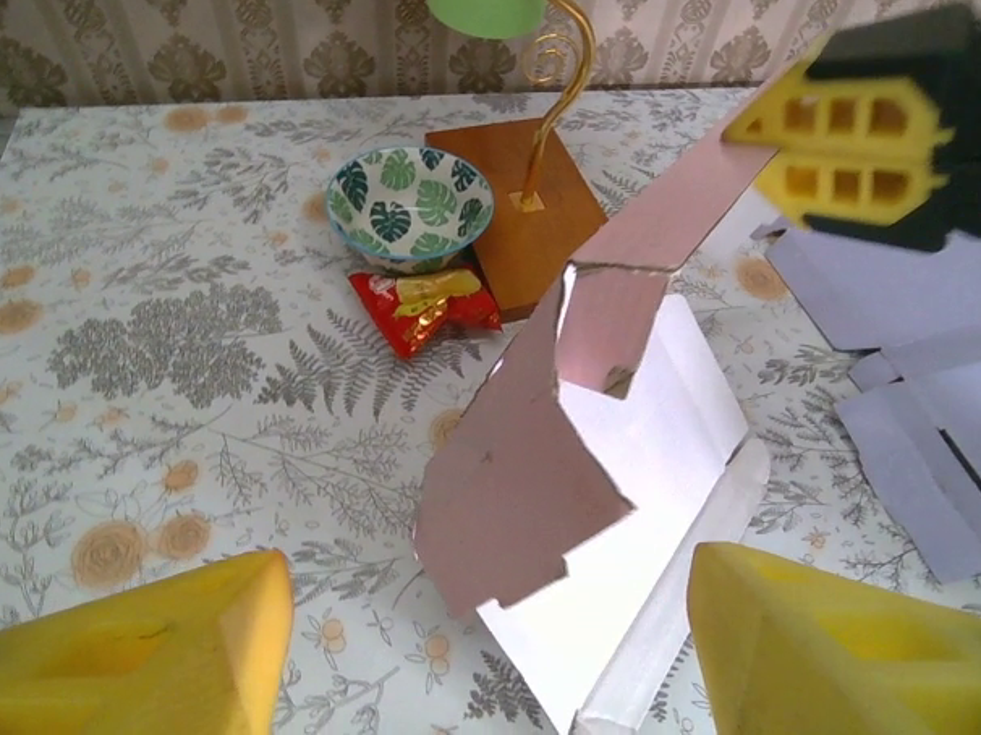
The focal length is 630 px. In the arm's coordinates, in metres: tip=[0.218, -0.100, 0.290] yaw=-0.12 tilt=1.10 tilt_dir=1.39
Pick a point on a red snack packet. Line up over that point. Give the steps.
Red snack packet: pixel (410, 306)
Where the gripper would land: below the image
Error right in the image ~ -0.025 m
Error up in the image ~ 0.257 m
Image right, in the arm's axes = (cos(yaw), sin(yaw)) = (cos(-0.12), sin(-0.12)) = (0.993, -0.120)
Image up, in the arm's axes = (-sin(yaw), cos(yaw)) = (0.120, 0.993)
Move = error right * image right + error up * image up = -0.025 * (0.993, -0.120) + 0.257 * (0.120, 0.993) = (0.006, 0.258) m
Target = tip + move = (0.218, -0.100) + (0.006, 0.258) = (0.224, 0.158) m
Distance to move = sqrt(0.006**2 + 0.258**2) = 0.258 m
Already lined up (within 0.02 m)? 0.258 >= 0.02, so no
